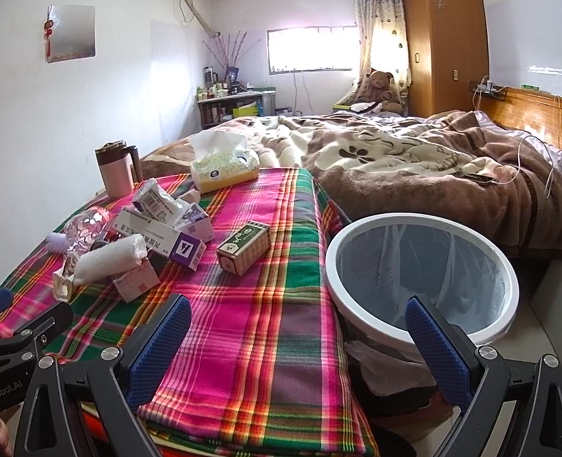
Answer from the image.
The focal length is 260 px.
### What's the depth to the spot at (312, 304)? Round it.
around 24 cm

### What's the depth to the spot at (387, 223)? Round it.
around 36 cm

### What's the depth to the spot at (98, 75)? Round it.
around 115 cm

